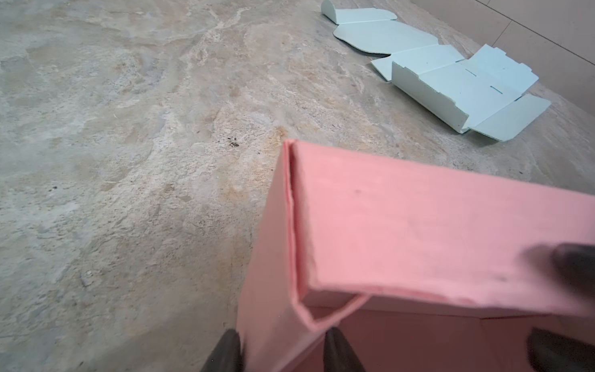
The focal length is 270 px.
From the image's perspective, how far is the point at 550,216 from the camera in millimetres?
85

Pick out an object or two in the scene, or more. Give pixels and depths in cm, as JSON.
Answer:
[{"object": "light blue flat box blank", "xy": [451, 72], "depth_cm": 42.8}]

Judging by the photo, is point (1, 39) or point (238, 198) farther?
point (1, 39)

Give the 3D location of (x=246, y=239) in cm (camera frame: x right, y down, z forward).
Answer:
(-3.2, 3.1, 16.4)

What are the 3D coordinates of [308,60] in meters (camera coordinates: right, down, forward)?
(0.011, -0.142, 0.331)

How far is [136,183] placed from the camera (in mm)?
166

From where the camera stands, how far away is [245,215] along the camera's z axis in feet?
0.571

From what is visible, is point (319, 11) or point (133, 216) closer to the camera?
point (133, 216)

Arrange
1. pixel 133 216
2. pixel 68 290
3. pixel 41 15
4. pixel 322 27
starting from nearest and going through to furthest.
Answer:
pixel 68 290, pixel 133 216, pixel 41 15, pixel 322 27

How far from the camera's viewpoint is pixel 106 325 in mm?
118

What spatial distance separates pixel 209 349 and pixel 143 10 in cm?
34.1

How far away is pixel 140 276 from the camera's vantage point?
13.5 cm

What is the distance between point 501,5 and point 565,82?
0.619ft

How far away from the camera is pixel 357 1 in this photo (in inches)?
21.12

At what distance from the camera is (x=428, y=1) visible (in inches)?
26.75

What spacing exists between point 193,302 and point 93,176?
0.099m

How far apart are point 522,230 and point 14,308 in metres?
0.194

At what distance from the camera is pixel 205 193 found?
0.576 ft
